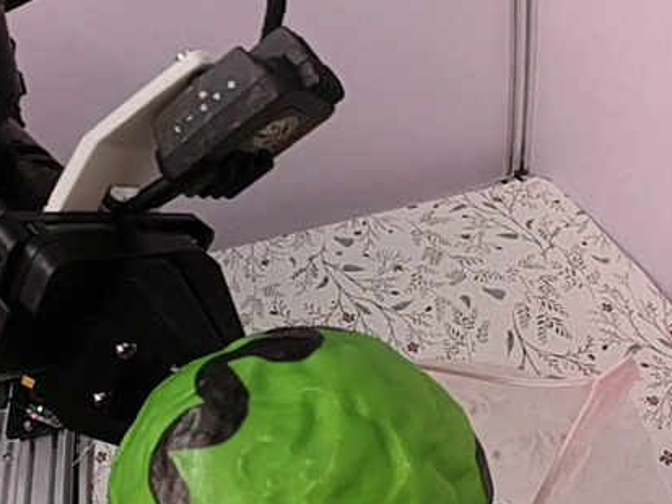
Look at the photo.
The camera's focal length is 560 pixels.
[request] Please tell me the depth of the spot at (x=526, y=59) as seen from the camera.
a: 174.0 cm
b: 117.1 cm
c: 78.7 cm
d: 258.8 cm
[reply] c
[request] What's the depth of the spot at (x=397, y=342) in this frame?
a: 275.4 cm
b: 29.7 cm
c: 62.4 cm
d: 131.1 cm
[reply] c
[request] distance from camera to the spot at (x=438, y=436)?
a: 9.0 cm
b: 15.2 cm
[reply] a
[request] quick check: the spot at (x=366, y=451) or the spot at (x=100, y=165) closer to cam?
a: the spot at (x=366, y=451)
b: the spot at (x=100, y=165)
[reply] a
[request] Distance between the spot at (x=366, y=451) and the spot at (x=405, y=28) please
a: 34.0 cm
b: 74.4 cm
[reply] b
